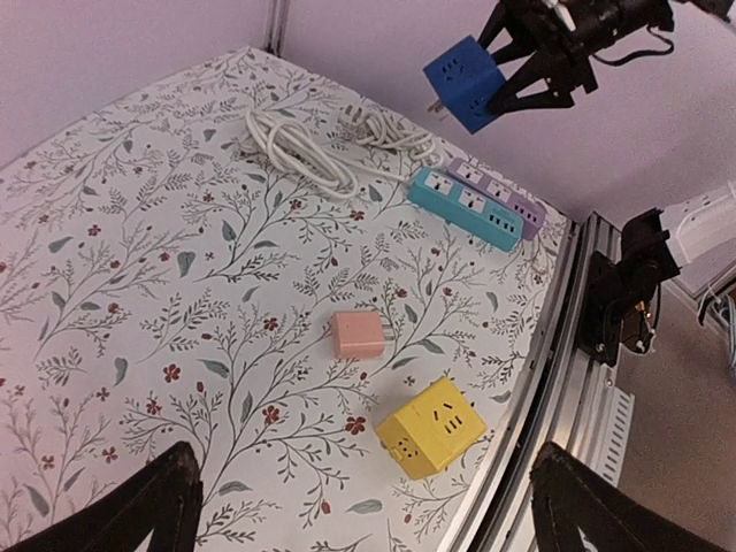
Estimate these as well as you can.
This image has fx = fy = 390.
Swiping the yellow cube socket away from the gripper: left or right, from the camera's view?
right
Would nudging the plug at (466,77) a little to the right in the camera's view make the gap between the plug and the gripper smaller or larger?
larger
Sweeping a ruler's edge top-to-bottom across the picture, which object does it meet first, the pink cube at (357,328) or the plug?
the plug
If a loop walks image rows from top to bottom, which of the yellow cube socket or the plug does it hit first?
the plug
